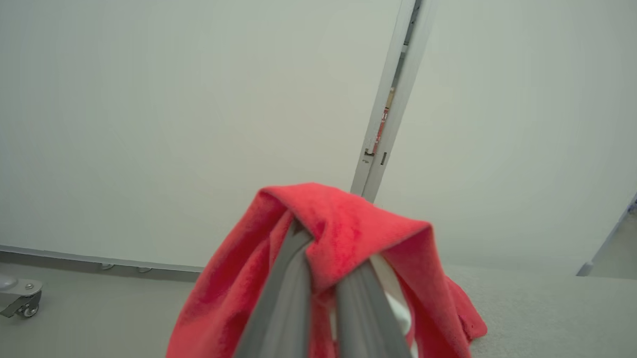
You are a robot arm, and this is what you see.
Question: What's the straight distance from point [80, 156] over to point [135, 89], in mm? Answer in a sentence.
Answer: The vector from point [80, 156] to point [135, 89] has a length of 220 mm.

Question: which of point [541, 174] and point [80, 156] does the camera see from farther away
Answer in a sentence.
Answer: Of point [541, 174] and point [80, 156], the more distant from the viewpoint is point [541, 174].

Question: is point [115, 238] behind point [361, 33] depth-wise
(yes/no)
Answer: yes

